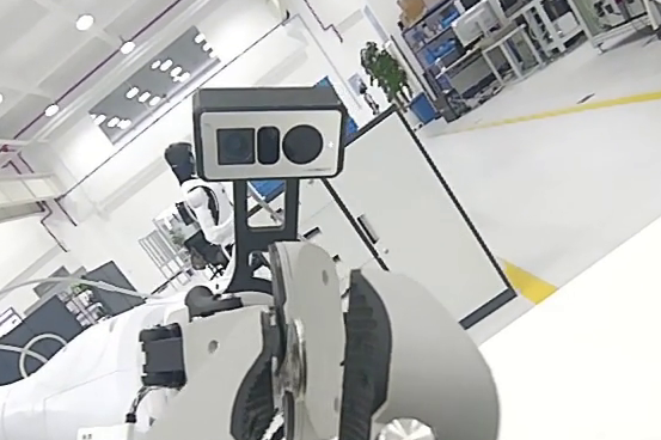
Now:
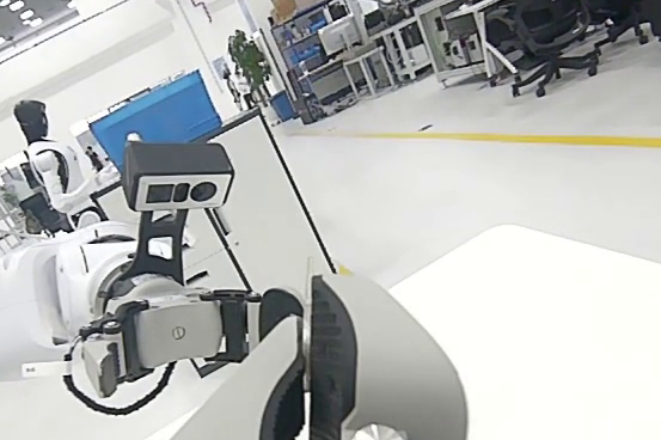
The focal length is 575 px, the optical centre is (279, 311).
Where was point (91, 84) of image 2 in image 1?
hidden
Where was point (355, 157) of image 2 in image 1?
[509, 142]
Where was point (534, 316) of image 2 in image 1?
out of view
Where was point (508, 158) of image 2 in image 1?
out of view
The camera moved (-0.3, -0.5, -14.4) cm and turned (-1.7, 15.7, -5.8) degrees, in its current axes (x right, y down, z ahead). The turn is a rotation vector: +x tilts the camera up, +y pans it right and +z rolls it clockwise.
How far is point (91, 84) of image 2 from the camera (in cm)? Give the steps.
Same point in image 1: hidden, so can't triangulate
Depth ≈ 630.3 cm
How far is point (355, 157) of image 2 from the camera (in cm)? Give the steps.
Same point in image 1: (509, 142)
Lens distortion: small
Without the rotation = (509, 142) rotated by (1.7, -15.7, 5.8) degrees = (357, 151)
Shift in y = 151 - 157 = -6 px, too small to triangulate
Depth ≈ 493.2 cm
